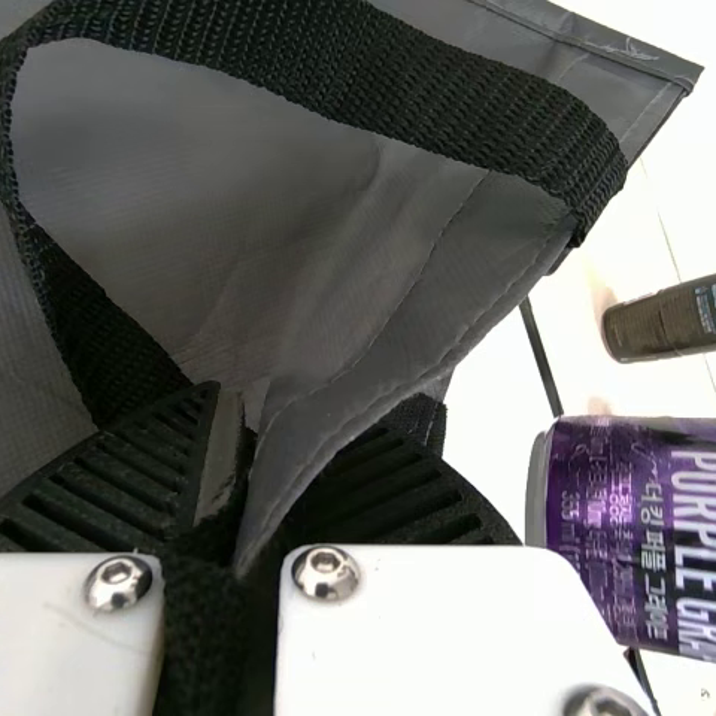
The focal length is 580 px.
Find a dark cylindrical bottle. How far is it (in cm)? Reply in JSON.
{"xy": [676, 316], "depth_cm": 50.5}
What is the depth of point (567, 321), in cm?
53.7
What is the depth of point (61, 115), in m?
0.204
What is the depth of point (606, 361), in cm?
55.8
